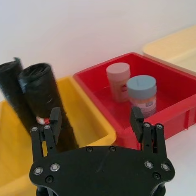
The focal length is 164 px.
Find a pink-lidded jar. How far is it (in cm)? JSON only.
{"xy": [119, 80], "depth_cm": 37.9}
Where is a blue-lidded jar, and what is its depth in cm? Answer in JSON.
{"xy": [142, 94], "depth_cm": 30.6}
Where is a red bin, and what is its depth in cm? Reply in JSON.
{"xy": [181, 86], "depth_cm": 35.1}
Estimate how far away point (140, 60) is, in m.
0.459
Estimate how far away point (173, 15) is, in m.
0.554
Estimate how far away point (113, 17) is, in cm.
47.1
